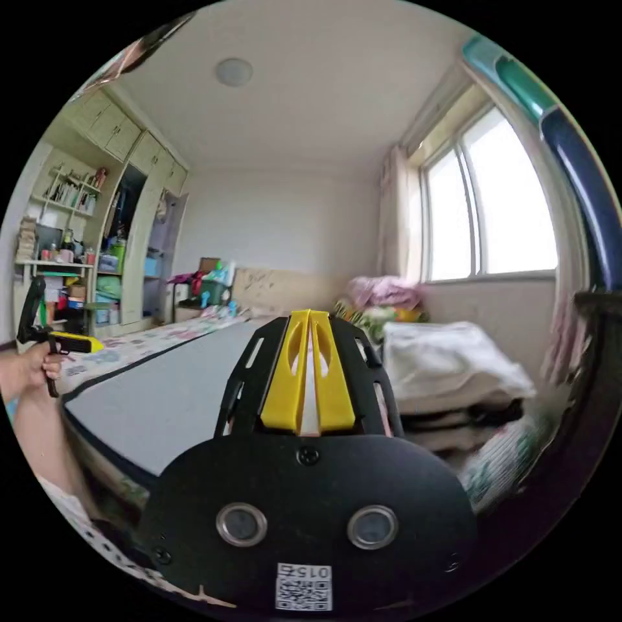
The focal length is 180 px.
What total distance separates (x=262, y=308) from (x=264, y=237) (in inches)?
52.20

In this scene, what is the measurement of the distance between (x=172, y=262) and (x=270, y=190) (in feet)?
8.109

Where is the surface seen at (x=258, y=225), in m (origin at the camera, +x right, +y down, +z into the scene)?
(-0.932, -1.693, 3.113)

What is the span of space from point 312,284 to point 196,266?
2312 millimetres

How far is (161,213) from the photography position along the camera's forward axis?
2.726m

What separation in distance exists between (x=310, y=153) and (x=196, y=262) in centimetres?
301.2

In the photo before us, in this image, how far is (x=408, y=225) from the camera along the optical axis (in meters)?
1.942

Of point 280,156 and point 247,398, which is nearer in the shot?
point 247,398

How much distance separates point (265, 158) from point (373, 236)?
265.2 centimetres

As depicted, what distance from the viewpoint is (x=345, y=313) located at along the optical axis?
2.475 metres

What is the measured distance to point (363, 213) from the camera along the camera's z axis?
3.133 m

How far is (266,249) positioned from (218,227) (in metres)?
1.123

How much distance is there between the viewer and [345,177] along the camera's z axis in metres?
3.028

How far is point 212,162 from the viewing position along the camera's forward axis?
2802 mm

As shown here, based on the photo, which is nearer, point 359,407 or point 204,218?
point 359,407

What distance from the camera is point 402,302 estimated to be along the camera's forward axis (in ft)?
6.252

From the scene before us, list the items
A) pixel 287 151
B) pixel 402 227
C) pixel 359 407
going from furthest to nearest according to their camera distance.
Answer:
pixel 287 151
pixel 402 227
pixel 359 407

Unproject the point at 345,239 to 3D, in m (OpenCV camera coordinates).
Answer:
(0.689, -1.417, 3.192)

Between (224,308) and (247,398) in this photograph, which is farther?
(224,308)

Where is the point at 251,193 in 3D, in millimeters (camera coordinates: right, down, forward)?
(-1117, -2395, 3027)

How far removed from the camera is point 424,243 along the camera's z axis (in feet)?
6.301

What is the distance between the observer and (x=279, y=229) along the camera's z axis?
3138 mm

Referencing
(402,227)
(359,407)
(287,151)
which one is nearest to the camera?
(359,407)
